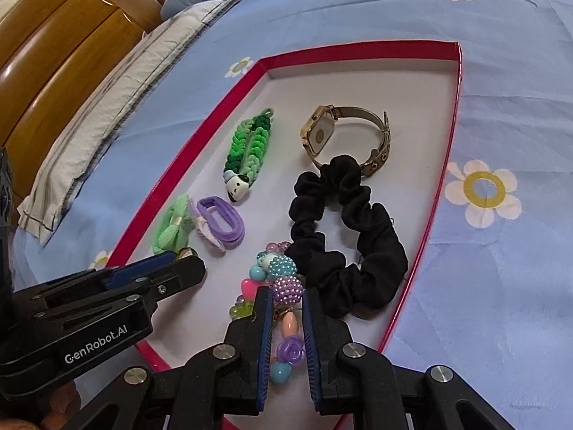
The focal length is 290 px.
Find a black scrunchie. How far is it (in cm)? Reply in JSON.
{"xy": [370, 287], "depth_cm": 12.0}
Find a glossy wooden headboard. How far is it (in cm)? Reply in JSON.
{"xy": [56, 76], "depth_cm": 62.6}
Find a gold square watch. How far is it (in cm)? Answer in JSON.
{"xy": [318, 129], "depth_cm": 19.5}
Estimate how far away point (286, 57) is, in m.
0.271
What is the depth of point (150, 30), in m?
0.819
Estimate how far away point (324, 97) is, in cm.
23.8
